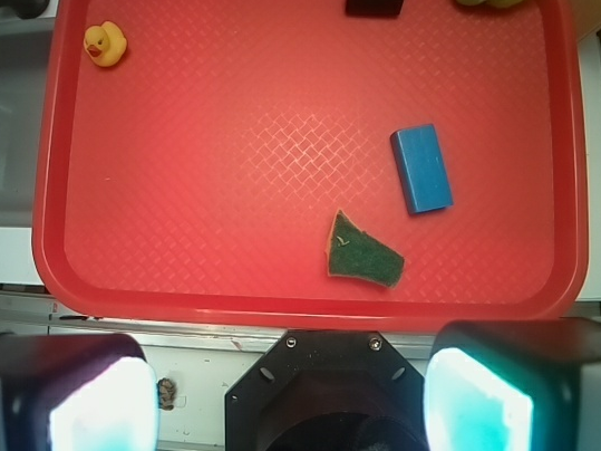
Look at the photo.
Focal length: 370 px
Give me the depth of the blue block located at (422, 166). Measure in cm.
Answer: 26.2 cm
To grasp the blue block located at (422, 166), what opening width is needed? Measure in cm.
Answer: 3.2 cm
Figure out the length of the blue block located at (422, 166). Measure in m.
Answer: 0.063 m
